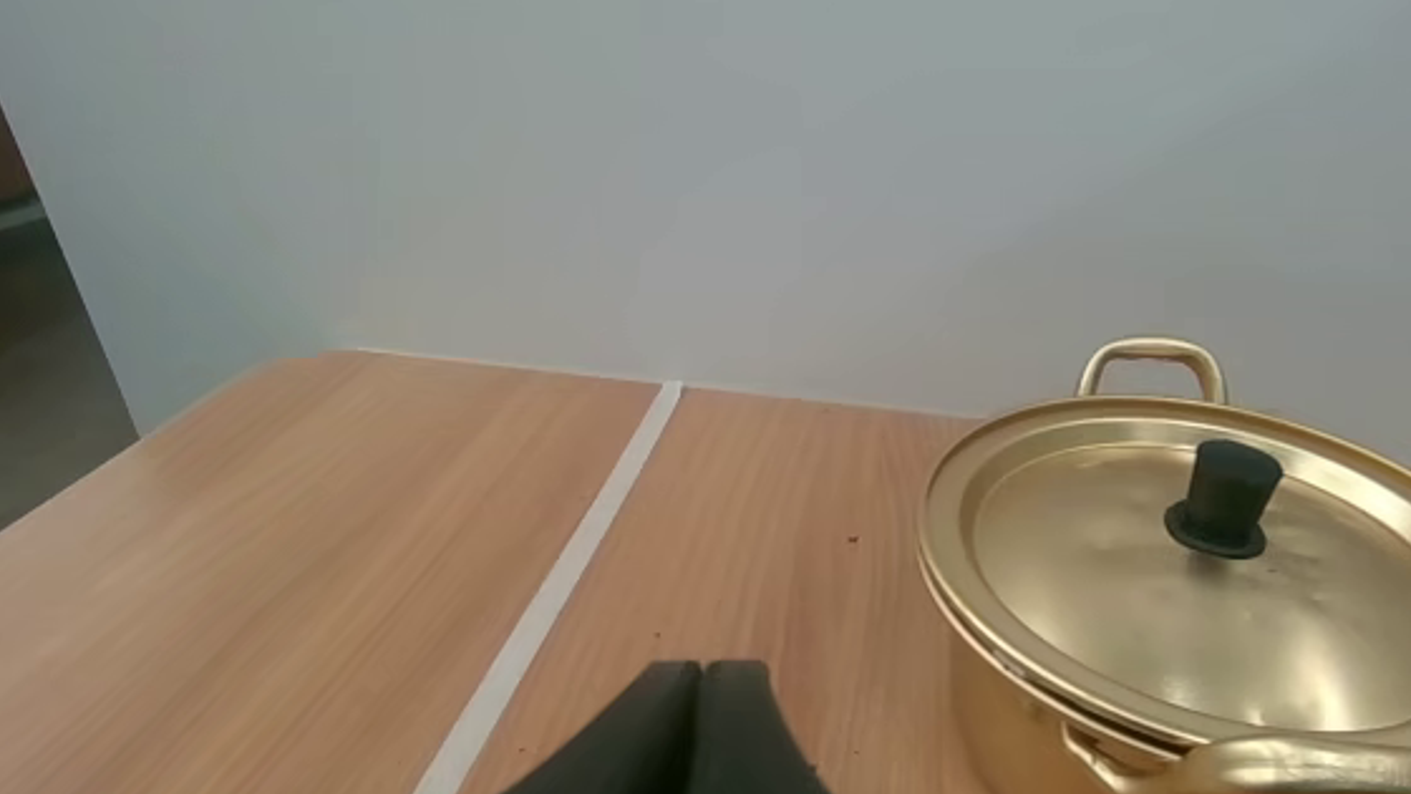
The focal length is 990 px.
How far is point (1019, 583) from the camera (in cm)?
26.6
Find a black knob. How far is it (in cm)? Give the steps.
Position in the image: (1223, 497)
Edges: (1207, 552), (1243, 445)
Size in pixels = √((1243 − 1207)² + (552 − 445)²) = 113 px
Actual size ≈ 3.1 cm
Depth = focal length × actual size ÷ size in pixels = 990 × 3.1 ÷ 113 = 27.2 cm
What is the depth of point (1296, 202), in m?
0.420
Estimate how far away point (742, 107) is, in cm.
43.3
